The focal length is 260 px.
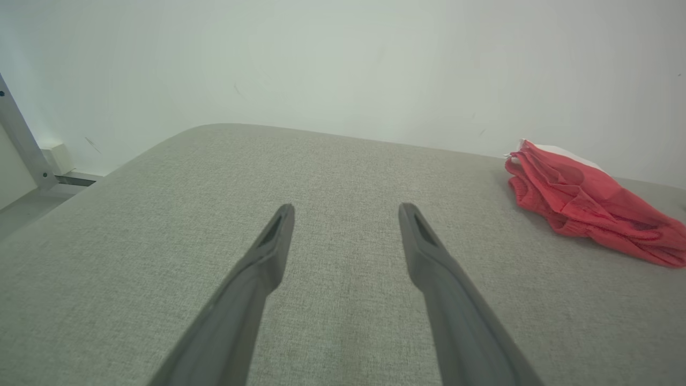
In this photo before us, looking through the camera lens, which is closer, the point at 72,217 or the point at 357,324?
the point at 357,324

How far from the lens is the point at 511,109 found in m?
0.57

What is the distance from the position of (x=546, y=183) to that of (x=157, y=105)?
0.80 m

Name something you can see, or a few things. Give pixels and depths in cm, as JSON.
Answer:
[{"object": "garment", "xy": [584, 201], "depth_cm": 24.9}]

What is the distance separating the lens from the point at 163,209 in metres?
0.26

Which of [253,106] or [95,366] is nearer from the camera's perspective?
[95,366]

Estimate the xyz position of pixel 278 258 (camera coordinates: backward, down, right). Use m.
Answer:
(-0.085, 0.018, -0.021)

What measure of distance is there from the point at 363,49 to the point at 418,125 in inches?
8.09

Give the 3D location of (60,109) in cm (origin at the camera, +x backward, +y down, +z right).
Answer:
(-65.0, -25.6, -76.0)

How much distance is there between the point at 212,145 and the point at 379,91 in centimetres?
37.3

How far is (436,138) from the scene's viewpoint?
62.2cm

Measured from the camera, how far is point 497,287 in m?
0.22

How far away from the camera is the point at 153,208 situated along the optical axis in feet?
0.85

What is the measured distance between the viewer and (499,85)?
55.1 cm

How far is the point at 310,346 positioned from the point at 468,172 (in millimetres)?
321

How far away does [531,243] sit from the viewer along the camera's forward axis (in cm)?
25.8

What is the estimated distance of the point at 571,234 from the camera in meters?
0.26

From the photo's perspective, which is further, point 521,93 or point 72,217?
point 521,93
